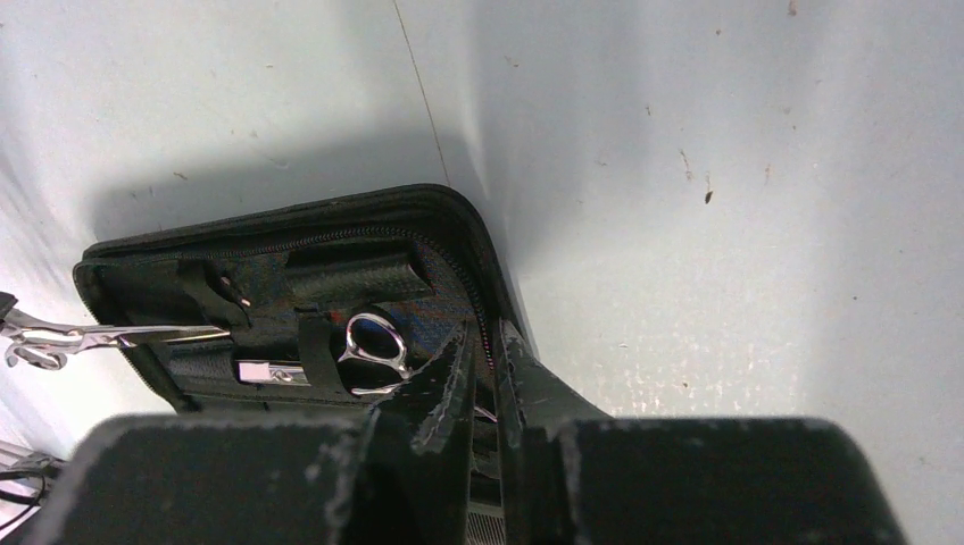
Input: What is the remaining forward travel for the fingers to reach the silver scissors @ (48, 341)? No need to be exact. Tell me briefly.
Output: Something like 4 centimetres.
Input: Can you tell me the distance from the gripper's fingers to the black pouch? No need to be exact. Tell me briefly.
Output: The black pouch is 9 centimetres away.
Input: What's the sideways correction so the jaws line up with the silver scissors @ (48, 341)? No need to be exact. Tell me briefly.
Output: My estimate is 22 centimetres left.
